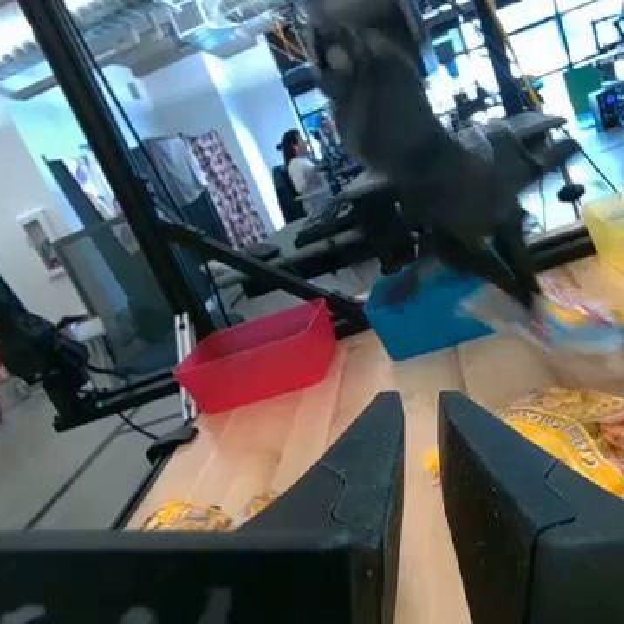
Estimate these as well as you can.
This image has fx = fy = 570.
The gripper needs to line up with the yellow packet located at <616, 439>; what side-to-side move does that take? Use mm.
right by 127 mm
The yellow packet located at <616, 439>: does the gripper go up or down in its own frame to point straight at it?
down
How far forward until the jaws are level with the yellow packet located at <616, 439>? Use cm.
roughly 17.8 cm
